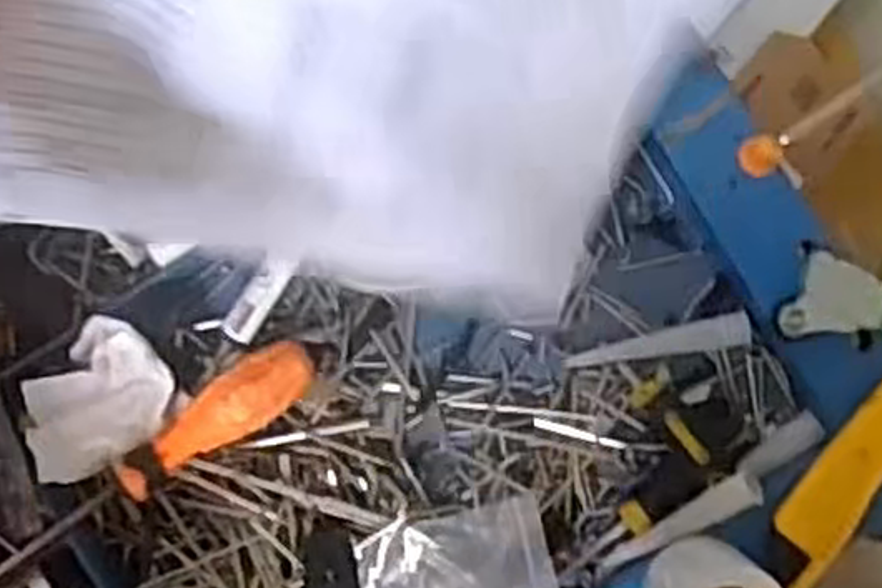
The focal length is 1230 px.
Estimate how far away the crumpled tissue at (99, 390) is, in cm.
58.5
